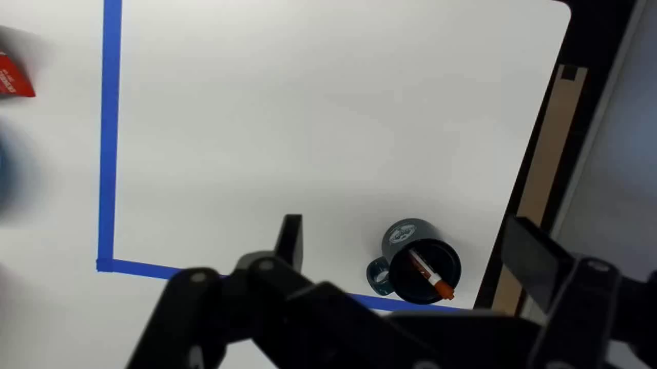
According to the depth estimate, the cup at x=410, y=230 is 555mm from the camera.
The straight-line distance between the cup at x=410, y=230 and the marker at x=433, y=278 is 75mm.
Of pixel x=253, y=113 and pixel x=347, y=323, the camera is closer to pixel x=347, y=323.
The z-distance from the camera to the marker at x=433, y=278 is 535mm.
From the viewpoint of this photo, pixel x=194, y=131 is 550mm away.
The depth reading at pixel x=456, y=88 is 544mm.
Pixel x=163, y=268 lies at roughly 612mm from the camera.
